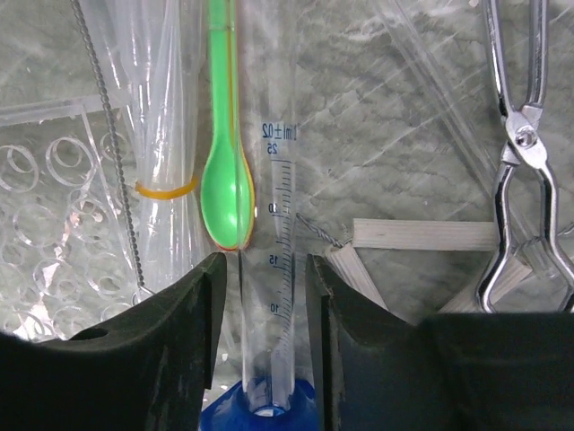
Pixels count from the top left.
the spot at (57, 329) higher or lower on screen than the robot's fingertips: lower
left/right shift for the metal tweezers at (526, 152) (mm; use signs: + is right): 88
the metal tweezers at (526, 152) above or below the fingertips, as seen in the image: above
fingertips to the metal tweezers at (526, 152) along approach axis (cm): 1.8
